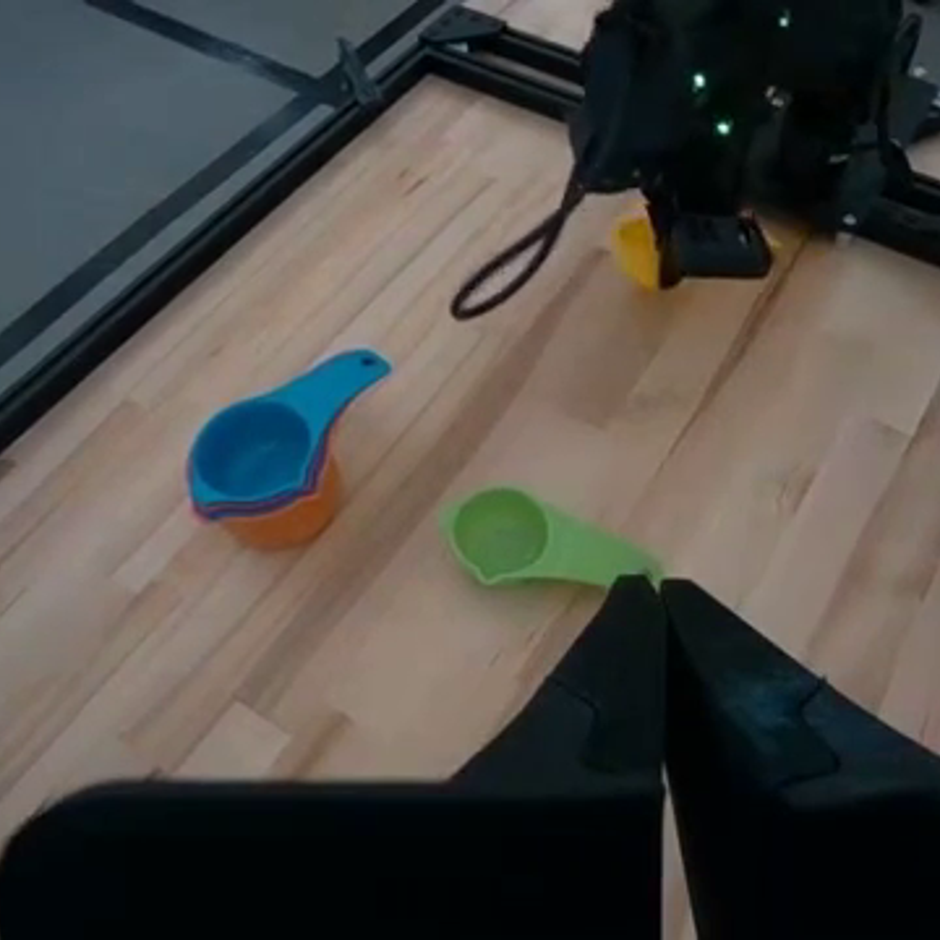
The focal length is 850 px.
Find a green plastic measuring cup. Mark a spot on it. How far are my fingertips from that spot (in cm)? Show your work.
Where the fingertips would meet: at (669, 627), depth: about 11.0 cm
Green plastic measuring cup: at (518, 539), depth: about 51.4 cm
Forward = object depth - fingertip depth = 51.4 - 11.0 = 40.4 cm
Right of the fingertips: about -5.4 cm
Down from the fingertips: about 1.7 cm
Distance = sqrt(forward^2 + right^2 + down^2) = sqrt(40.4^2 + (-5.4)^2 + 1.7^2) = 40.8 cm
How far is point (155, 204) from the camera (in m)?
1.94
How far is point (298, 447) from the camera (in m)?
0.51
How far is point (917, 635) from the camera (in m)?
0.51
